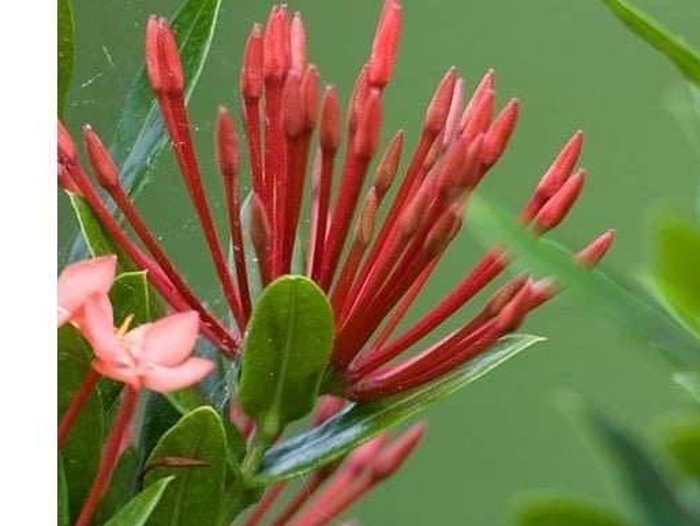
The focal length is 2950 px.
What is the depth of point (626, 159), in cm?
40.5
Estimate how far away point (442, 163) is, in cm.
36.8
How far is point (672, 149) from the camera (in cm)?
40.6
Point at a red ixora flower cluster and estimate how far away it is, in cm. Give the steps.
Pixel: (337, 202)
Edge pixels: (63, 129), (591, 264)
Size in the image = sqrt((591 - 63)^2 + (264 - 129)^2) = 545 px
Actual size: about 6.9 cm
Distance = focal length * actual size / size in the image = 2950 * 6.9 / 545 = 37.3 cm
